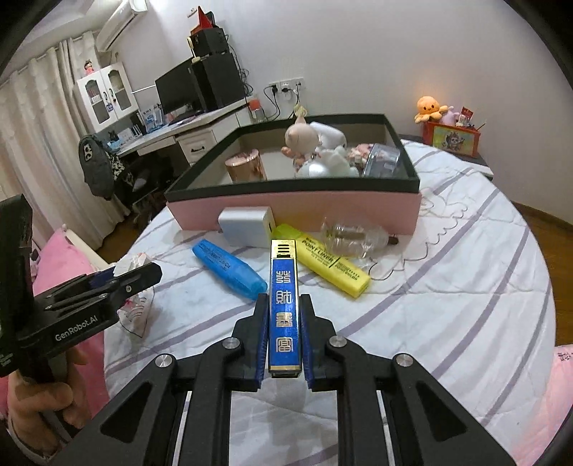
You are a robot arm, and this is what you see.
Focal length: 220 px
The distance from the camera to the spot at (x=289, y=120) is 34.9 cm.
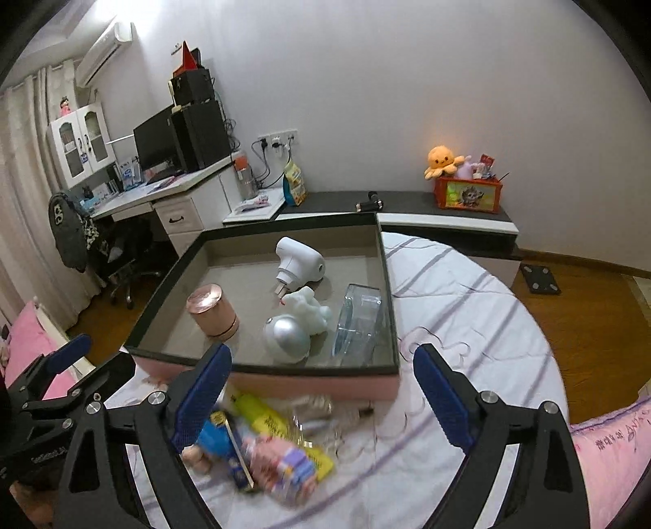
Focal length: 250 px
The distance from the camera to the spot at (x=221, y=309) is 25.0 cm.
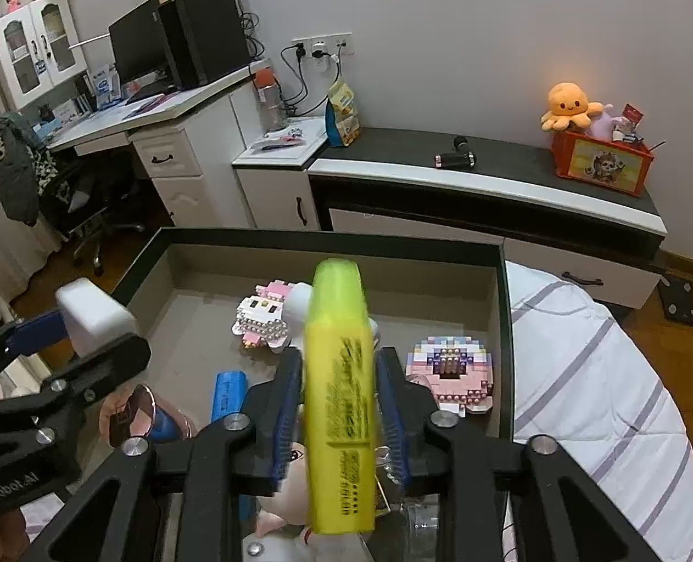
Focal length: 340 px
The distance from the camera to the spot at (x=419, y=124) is 114.0 cm.
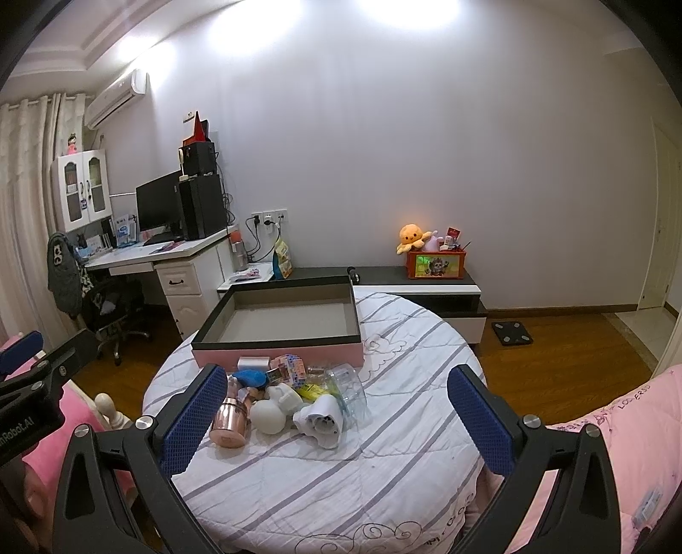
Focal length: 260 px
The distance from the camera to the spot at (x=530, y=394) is 100.1 cm.
